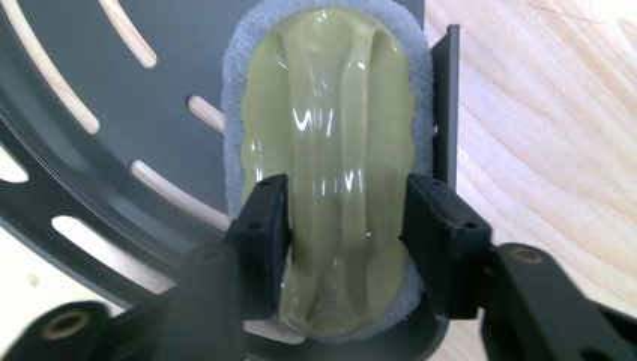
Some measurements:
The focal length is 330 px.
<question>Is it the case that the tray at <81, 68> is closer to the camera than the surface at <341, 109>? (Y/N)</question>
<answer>N</answer>
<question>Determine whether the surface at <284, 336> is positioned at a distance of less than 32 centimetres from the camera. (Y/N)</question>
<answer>Y</answer>
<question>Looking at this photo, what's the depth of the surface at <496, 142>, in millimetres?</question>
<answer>147 millimetres</answer>
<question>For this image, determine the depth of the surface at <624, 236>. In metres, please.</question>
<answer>0.151 metres</answer>
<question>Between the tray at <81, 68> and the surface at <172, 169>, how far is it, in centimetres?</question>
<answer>6.0 centimetres</answer>
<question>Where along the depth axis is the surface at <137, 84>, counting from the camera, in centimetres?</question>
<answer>14.5 centimetres</answer>
